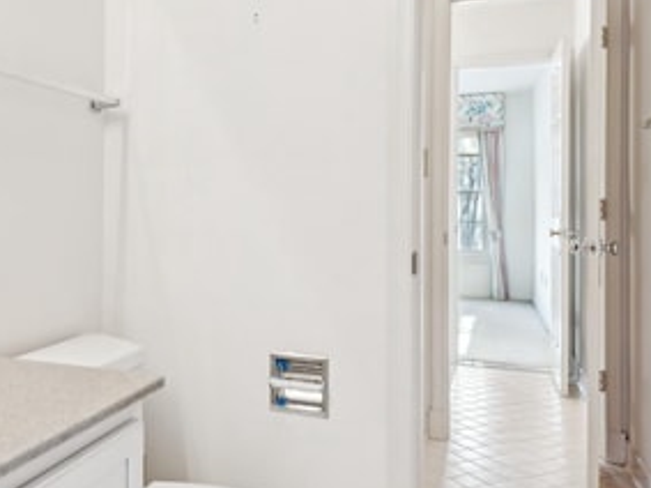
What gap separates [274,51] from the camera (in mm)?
1858

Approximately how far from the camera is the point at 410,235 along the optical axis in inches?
71.8

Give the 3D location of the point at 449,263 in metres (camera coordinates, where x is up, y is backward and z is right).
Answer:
(-0.09, -3.66, 0.59)

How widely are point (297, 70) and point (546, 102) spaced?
5.27 meters

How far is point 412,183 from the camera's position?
1.83m

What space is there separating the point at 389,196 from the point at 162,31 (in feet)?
2.62

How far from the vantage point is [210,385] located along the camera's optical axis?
1.95m

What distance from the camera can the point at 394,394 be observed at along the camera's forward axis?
183cm

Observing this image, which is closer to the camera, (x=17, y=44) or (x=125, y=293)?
(x=17, y=44)

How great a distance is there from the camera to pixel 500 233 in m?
8.36

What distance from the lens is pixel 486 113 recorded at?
27.5 ft

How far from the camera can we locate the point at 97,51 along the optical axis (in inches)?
76.4

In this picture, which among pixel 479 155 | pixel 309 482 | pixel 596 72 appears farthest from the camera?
pixel 479 155

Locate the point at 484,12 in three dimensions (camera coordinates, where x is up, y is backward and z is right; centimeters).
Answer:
(157, -495, 104)

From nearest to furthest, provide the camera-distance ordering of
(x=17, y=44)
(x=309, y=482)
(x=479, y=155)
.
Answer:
(x=17, y=44) → (x=309, y=482) → (x=479, y=155)

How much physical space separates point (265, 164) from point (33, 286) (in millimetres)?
690

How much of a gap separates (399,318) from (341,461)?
0.40m

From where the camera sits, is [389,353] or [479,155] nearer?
[389,353]

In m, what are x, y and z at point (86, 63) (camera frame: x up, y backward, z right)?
(0.51, -1.88, -0.68)

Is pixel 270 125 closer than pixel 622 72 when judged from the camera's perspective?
Yes

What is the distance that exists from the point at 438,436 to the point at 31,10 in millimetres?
2688

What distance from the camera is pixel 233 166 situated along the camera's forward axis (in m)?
1.90

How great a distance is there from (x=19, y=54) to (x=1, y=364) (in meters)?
0.84
